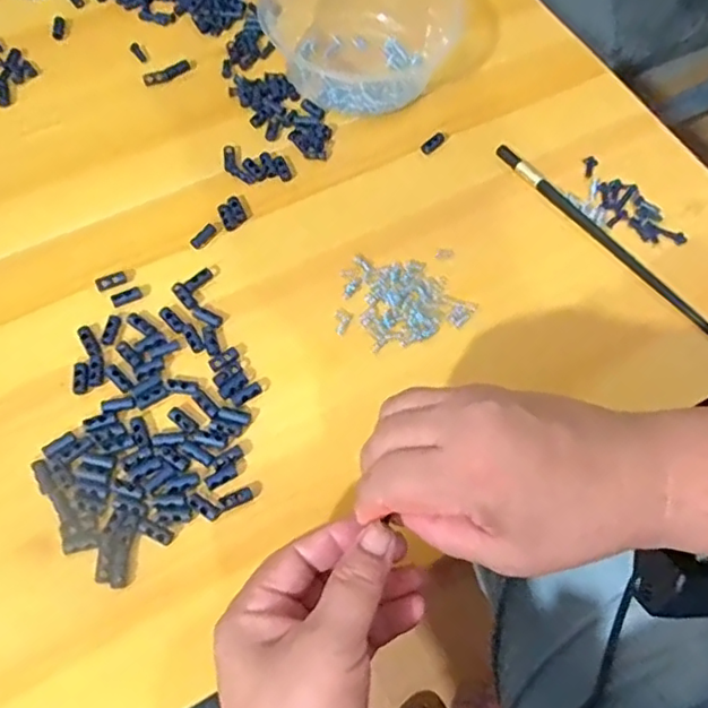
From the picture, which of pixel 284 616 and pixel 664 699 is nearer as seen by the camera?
pixel 284 616

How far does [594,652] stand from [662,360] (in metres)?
0.183

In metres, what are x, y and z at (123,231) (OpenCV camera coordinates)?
(-0.150, -0.080, 0.430)

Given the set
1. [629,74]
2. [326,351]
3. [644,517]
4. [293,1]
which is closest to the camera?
[644,517]

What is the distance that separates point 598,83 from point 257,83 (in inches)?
10.29

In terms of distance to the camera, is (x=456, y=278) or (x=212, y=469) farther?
(x=456, y=278)

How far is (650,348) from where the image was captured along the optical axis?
41.7cm

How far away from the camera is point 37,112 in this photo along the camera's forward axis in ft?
1.547

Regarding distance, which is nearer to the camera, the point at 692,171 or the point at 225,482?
the point at 225,482

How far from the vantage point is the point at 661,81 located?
3.624 feet

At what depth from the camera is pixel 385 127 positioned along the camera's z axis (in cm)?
47.3

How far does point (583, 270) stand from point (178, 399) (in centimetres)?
27.2

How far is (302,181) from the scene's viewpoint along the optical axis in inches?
17.98

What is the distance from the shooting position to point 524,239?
0.449 metres

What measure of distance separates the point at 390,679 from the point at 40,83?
0.719 meters

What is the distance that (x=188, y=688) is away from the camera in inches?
12.81

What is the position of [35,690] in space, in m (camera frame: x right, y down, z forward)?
(-0.153, 0.162, 0.317)

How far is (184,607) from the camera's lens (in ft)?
1.119

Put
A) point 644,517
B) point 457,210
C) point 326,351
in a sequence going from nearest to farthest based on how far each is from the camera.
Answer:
point 644,517 < point 326,351 < point 457,210

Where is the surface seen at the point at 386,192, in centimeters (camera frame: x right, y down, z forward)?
(2.2, -11.2, 45.6)

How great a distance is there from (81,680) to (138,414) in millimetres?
137

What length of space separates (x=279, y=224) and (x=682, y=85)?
3.178ft

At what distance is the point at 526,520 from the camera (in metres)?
0.242
